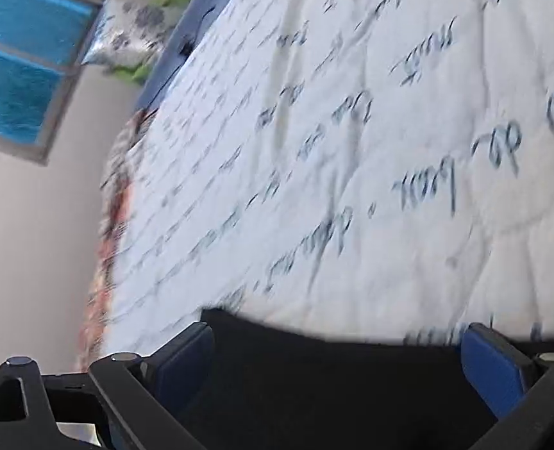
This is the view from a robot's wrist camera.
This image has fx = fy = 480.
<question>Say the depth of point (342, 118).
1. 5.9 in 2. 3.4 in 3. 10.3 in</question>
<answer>3. 10.3 in</answer>
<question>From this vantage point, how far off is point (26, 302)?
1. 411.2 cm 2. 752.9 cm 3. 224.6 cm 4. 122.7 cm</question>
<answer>3. 224.6 cm</answer>
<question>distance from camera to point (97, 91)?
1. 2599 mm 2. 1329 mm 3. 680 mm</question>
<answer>1. 2599 mm</answer>
